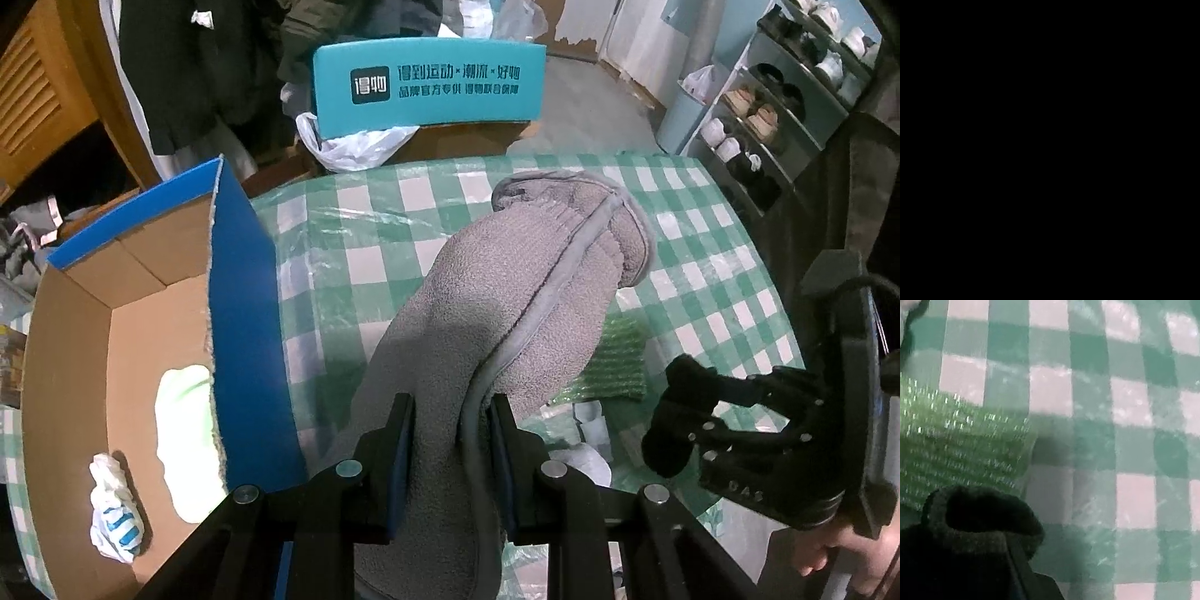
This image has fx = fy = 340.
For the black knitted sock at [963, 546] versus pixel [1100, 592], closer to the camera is the black knitted sock at [963, 546].
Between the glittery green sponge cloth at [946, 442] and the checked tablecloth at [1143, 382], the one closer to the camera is the glittery green sponge cloth.
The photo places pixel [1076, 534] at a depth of 206 millimetres.
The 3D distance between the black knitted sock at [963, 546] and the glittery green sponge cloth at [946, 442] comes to 113 millimetres.
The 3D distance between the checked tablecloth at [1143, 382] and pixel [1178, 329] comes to 72 millimetres.
